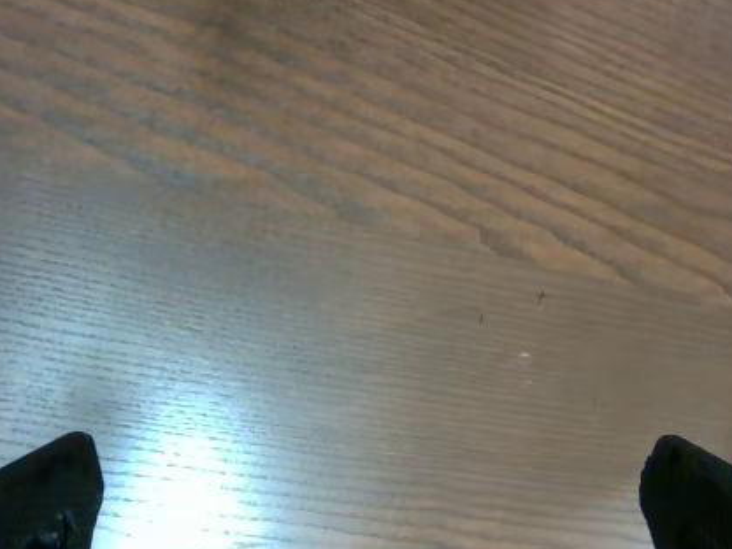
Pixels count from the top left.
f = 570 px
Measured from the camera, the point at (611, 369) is 35 centimetres away.
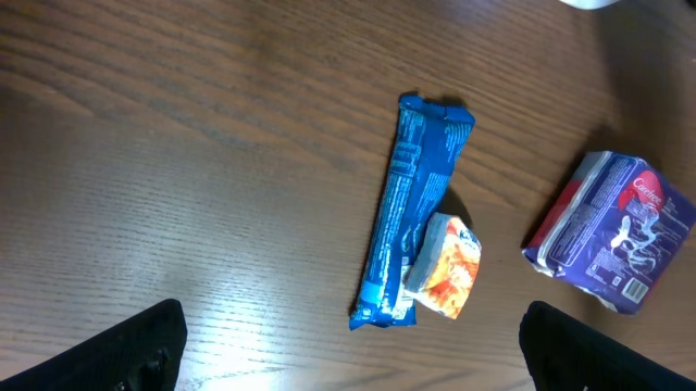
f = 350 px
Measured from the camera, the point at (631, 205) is 31 centimetres away.
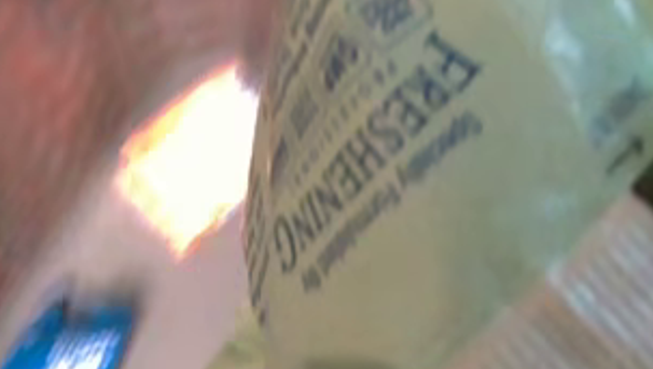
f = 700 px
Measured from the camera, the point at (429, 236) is 7 centimetres away.
